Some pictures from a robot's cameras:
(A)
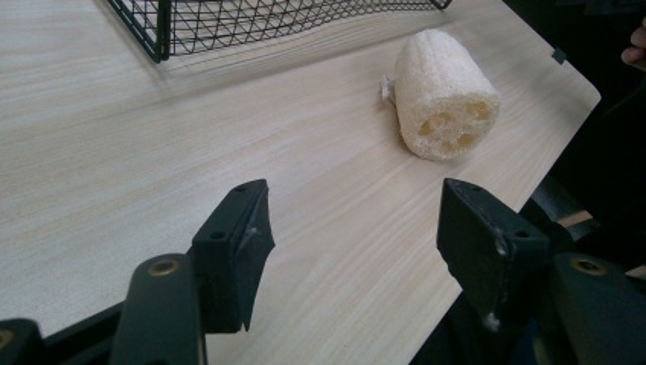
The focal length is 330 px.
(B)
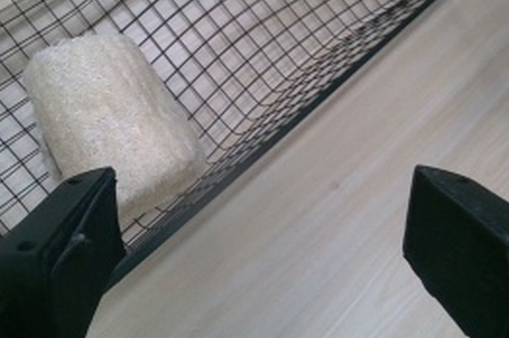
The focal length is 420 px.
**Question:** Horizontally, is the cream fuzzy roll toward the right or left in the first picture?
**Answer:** Right

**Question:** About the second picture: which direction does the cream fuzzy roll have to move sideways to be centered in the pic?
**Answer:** Right

